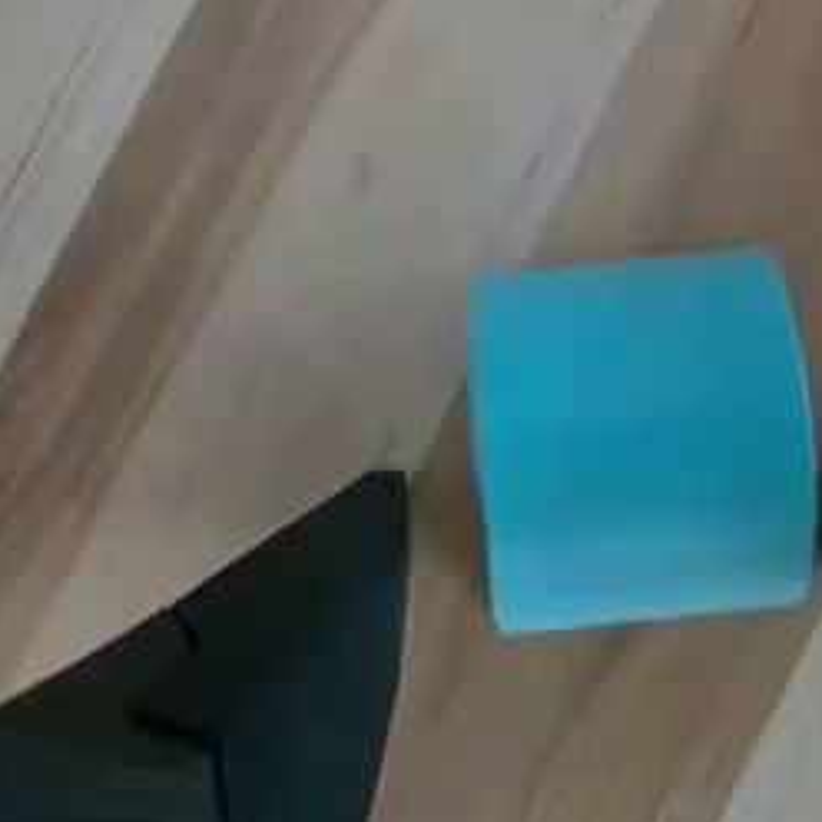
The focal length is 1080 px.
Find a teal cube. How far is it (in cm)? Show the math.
Location: (644, 439)
Edges: (623, 261), (662, 620)
Size in pixels = sqrt((662 - 623)^2 + (620 - 261)^2) = 361 px
True size ≈ 3.4 cm
Distance from the camera = focal length * true size / size in pixels = 1080 * 3.4 / 361 = 10.2 cm
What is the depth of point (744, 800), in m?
0.11
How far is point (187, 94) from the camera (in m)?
0.11
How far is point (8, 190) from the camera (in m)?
0.11
